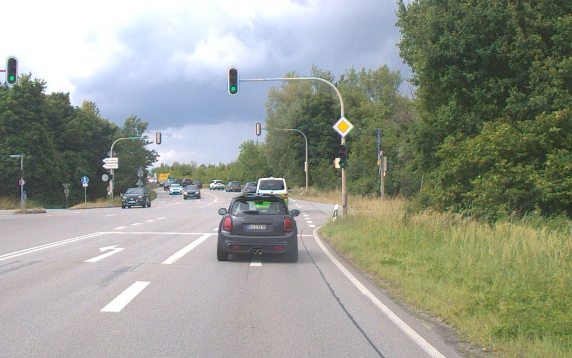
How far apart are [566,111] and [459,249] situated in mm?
10362

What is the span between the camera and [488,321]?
8769 millimetres

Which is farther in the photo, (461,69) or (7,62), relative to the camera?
(7,62)

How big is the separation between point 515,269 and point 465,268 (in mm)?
1249

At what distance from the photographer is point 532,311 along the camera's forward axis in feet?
29.2

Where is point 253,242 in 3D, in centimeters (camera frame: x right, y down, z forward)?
(-66, 122, 1541)

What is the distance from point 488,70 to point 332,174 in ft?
141

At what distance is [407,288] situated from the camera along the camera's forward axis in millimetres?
11676

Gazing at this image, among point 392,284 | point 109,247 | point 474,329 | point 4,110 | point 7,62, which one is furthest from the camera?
point 4,110

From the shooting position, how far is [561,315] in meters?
7.98

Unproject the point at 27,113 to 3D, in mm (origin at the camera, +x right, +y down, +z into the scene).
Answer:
(-23092, -5537, 67242)

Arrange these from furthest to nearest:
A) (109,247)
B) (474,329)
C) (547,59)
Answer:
(547,59) → (109,247) → (474,329)

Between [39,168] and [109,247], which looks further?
[39,168]

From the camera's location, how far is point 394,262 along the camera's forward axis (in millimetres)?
15045

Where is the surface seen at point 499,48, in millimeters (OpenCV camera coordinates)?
(6829, -3980, 24856)

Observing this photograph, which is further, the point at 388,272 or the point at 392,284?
the point at 388,272

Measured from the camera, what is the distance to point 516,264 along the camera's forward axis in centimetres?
1280

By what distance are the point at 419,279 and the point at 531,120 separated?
1338cm

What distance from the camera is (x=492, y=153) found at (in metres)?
24.1

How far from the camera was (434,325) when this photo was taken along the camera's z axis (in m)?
8.99

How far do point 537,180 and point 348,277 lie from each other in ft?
38.1

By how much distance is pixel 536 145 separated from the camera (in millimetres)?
23870

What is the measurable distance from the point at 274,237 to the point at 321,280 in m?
2.56
